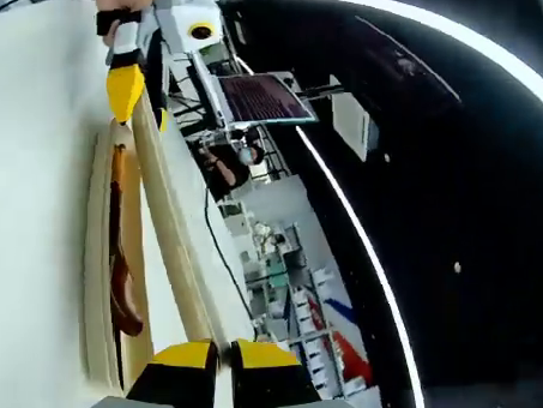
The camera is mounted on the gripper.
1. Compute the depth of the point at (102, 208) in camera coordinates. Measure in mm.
148
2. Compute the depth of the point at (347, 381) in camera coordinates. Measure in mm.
3754
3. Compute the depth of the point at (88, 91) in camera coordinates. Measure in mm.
187
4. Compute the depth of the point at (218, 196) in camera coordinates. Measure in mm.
2378
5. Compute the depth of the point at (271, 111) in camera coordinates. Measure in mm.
675
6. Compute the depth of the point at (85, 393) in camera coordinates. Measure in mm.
82
